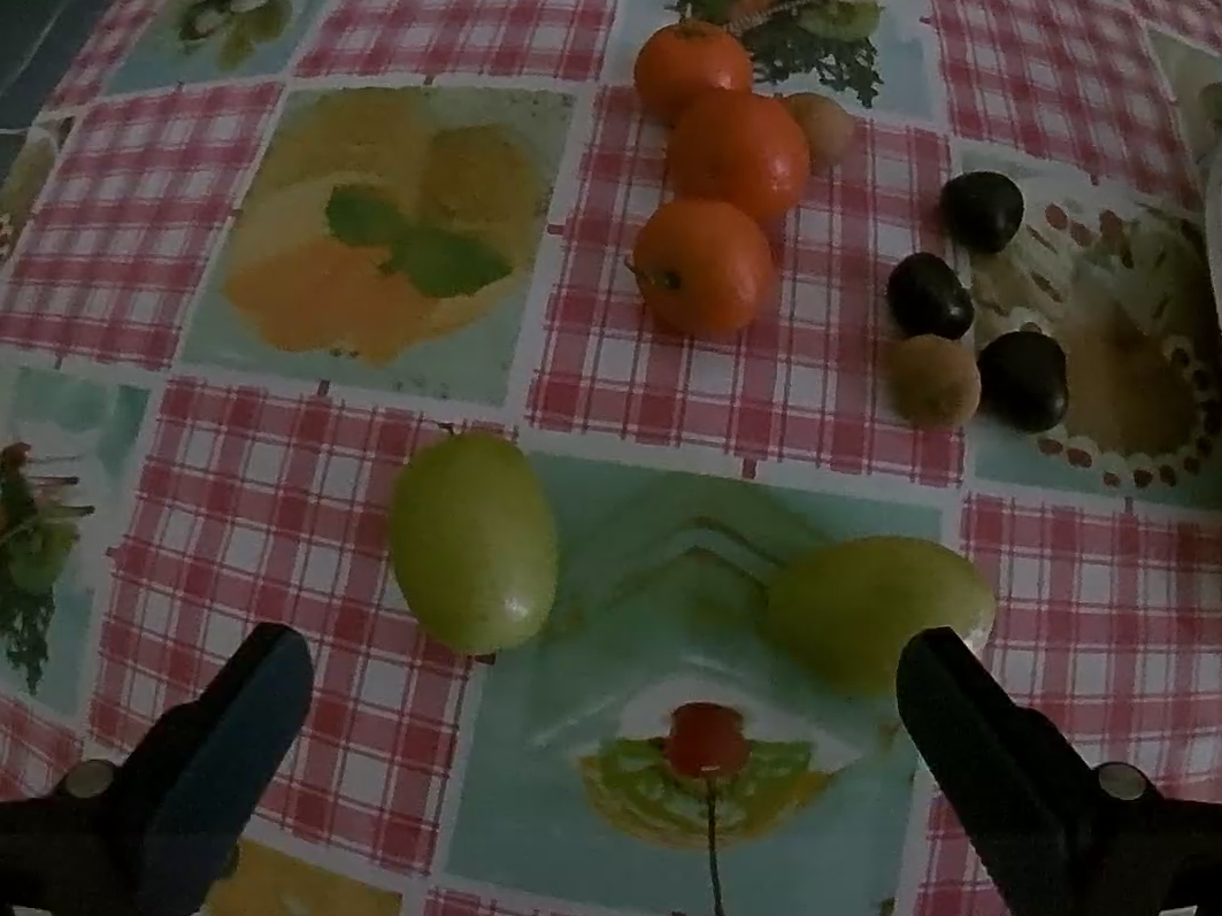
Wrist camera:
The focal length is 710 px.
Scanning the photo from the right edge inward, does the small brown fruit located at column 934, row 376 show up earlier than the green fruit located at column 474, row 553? Yes
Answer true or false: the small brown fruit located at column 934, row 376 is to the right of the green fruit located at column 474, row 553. True
